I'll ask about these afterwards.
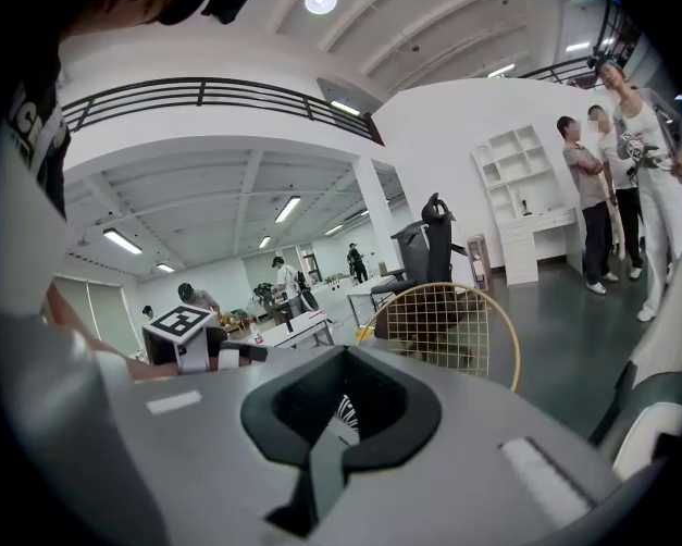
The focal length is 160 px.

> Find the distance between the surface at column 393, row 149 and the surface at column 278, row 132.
2.18 metres
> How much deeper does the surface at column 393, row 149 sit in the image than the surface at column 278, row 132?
1.15 metres
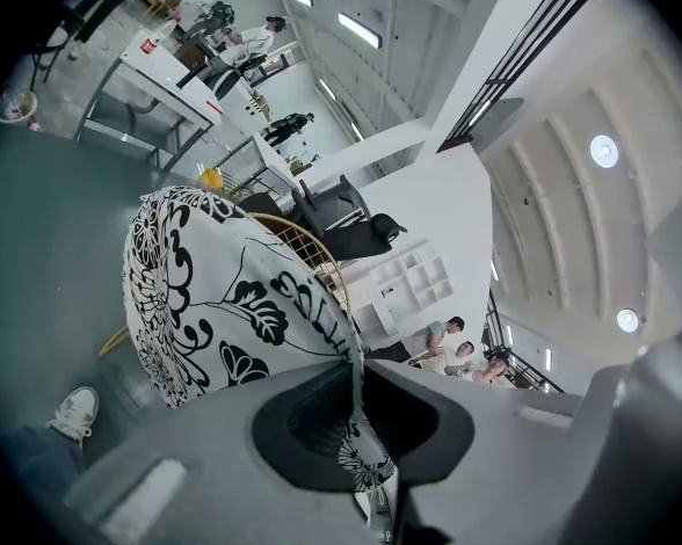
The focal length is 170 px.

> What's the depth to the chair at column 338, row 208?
1.55 metres
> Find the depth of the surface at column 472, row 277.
2.61 metres
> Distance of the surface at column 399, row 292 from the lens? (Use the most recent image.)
2.71 metres
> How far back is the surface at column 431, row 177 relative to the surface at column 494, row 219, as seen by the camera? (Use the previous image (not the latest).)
0.52 metres
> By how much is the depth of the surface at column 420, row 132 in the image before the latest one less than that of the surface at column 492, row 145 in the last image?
0.93 metres
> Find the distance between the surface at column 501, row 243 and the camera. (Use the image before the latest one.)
1.71 metres
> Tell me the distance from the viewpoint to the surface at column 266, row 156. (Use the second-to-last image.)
1.84 metres
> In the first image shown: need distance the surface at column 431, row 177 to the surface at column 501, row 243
1.48 metres
